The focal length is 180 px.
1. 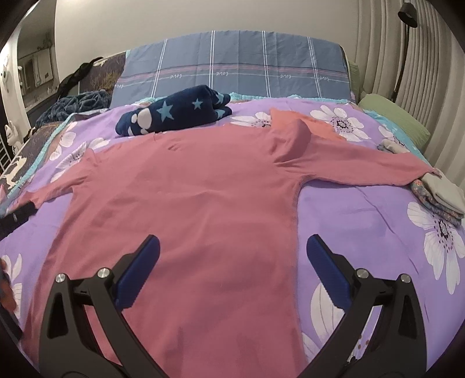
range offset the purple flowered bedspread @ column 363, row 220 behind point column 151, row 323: 0.076 m.
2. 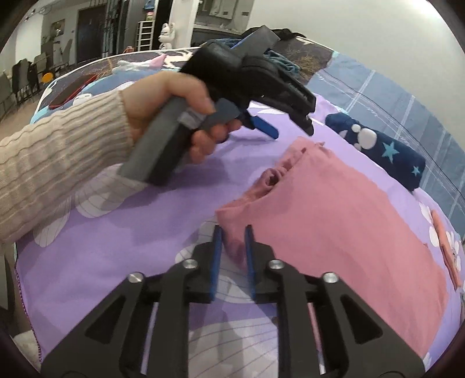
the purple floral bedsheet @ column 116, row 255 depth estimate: 0.108 m.
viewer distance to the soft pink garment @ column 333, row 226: 0.161 m.
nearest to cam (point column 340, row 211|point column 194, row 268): Point column 194, row 268.
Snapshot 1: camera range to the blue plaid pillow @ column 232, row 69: 0.840 m.
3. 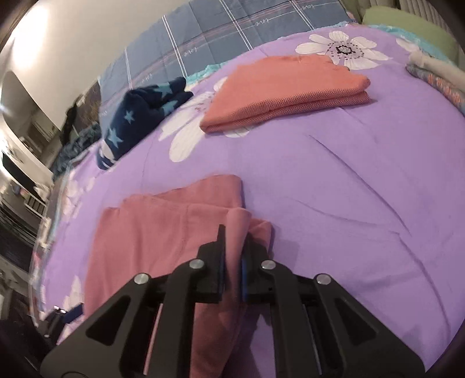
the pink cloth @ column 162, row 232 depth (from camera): 0.153 m.
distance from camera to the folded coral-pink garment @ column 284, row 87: 0.169 m.
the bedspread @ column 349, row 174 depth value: 0.101 m.
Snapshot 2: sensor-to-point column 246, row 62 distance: 0.124 m.
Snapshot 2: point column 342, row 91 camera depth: 0.760 m.
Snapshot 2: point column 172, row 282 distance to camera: 0.063 m.
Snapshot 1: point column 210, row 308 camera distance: 0.146 m.
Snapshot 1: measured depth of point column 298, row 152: 0.303 m.
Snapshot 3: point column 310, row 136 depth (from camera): 0.136 m.
